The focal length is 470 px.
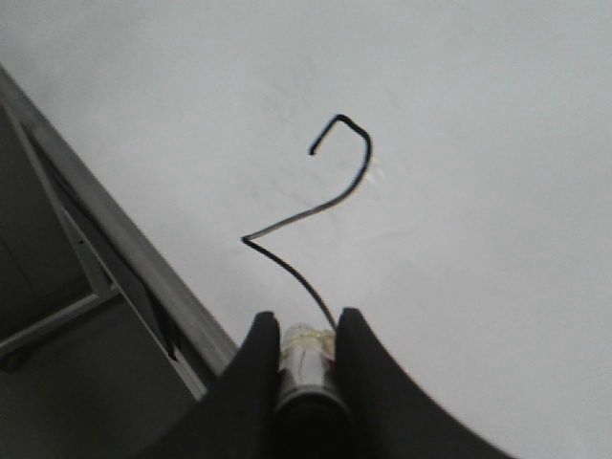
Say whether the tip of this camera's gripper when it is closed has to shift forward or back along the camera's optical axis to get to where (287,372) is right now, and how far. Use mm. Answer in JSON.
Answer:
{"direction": "back", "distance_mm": 24}

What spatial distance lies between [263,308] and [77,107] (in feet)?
0.77

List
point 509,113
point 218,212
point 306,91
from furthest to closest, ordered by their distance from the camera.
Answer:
point 218,212, point 306,91, point 509,113

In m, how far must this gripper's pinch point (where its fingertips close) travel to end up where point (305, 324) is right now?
0.12

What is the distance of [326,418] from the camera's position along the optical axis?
0.08 metres

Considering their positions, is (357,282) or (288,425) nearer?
(288,425)

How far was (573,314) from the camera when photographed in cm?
17.2

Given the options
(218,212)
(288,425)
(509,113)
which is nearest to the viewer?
(288,425)

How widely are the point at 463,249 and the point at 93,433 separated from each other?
109.3 cm

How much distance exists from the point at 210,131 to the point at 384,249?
0.13 m

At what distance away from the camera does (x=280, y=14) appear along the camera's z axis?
26.1 centimetres

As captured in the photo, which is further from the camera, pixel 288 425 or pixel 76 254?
pixel 76 254

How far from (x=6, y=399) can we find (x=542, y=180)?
50.39 inches

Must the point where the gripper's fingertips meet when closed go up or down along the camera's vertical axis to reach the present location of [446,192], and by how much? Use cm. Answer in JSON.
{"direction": "up", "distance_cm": 4.3}

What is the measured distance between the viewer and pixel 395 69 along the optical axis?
220 millimetres

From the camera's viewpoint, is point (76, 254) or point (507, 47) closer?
point (507, 47)

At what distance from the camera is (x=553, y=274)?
0.580ft

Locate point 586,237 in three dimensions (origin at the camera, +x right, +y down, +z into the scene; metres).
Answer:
(0.101, 0.007, 0.172)

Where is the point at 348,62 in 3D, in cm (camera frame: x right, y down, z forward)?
(1.9, -7.8, 23.4)

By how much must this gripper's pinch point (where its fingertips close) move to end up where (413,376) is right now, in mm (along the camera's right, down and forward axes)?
(44, 35, 84)

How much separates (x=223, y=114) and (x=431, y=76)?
12.5 cm

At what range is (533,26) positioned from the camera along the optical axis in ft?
0.62

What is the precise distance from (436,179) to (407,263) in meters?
0.04

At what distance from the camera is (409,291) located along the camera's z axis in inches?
8.09

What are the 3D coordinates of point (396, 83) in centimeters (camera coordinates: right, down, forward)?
(4.0, -6.3, 21.9)

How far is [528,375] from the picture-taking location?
7.00 inches

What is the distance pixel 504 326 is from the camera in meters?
0.18
